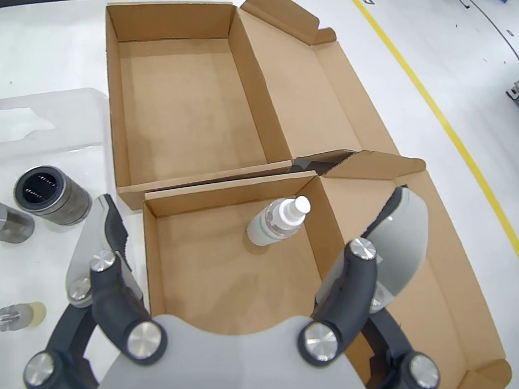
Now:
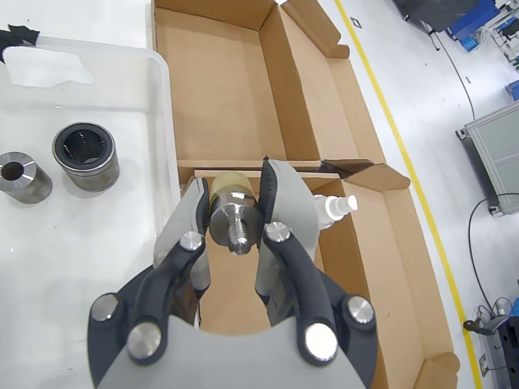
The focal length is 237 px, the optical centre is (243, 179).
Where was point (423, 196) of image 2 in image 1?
[478, 171]
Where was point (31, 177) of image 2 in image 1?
[3, 222]
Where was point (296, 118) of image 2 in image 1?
[267, 119]
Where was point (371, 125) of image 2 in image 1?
[371, 107]
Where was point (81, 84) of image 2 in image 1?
[46, 131]
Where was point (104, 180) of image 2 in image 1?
[69, 215]
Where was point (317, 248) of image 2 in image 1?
[309, 254]
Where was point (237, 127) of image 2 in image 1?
[208, 139]
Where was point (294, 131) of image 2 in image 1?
[267, 132]
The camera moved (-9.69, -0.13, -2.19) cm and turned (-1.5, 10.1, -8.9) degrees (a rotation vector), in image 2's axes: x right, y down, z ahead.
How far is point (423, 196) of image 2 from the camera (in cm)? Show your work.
In image 1: (478, 171)
Lens distortion: too large to triangulate
Estimated depth ≈ 168.4 cm
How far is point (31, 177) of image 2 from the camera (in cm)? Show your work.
In image 1: (3, 222)
Lens distortion: too large to triangulate
Estimated depth ≈ 20.9 cm
